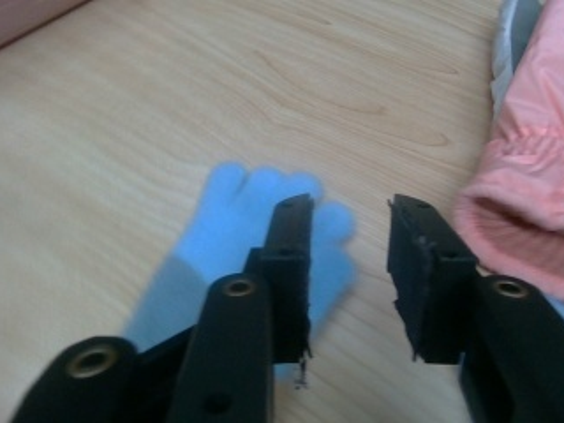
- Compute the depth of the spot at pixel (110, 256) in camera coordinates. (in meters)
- Maybe 0.181 meters.
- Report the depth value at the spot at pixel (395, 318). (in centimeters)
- I'd estimate 16.1 centimeters.
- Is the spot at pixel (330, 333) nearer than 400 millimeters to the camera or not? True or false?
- true
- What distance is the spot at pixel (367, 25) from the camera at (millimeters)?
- 273 millimeters or so.
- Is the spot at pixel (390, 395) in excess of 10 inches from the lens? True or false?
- false
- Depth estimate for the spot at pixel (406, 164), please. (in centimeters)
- 20.4 centimeters or so.
